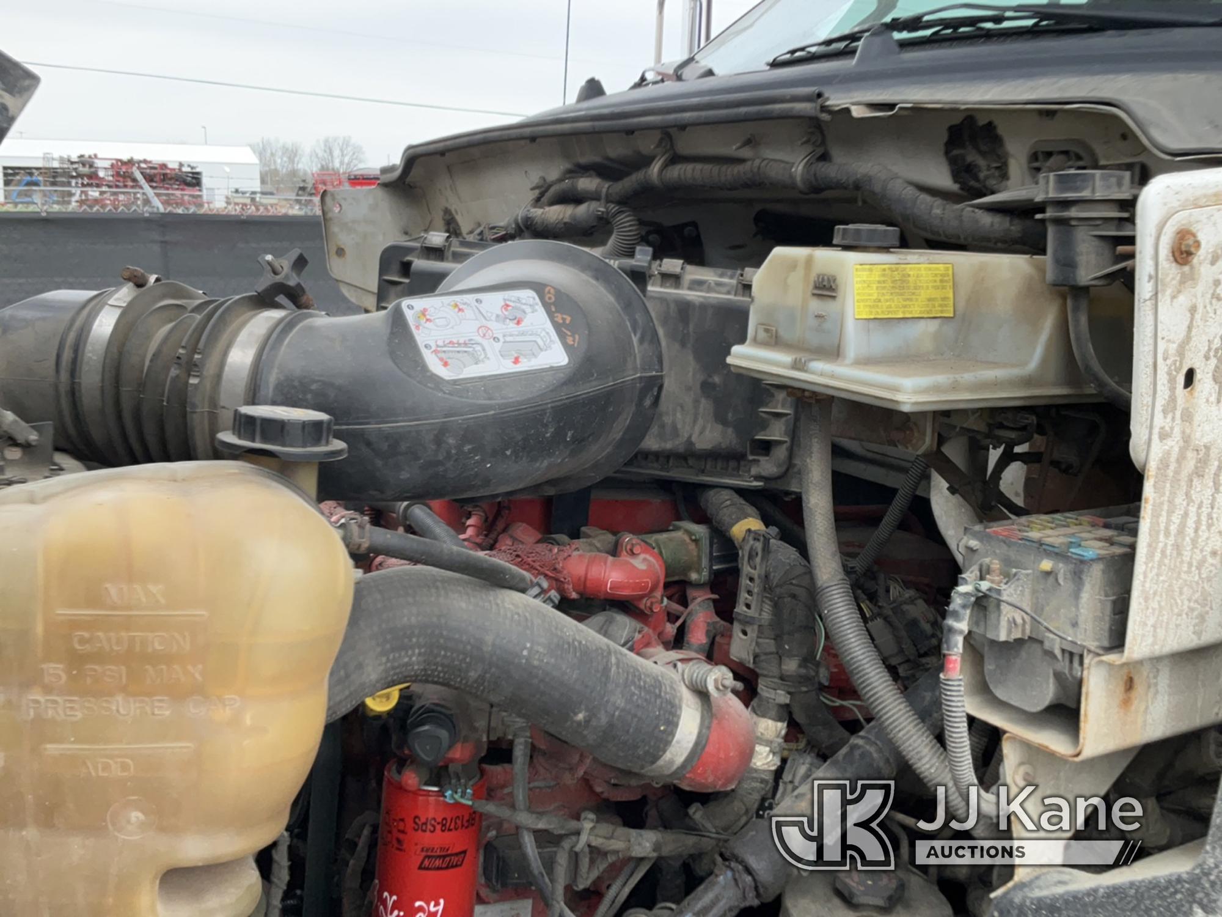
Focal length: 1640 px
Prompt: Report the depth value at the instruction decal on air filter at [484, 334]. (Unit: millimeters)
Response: 1418 millimeters

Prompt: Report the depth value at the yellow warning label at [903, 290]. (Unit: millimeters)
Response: 1367 millimeters

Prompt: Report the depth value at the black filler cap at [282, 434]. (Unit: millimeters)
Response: 1196 millimeters

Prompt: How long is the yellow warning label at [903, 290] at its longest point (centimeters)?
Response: 8.3 centimeters

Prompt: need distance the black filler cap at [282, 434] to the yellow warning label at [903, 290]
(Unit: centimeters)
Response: 52.6 centimeters

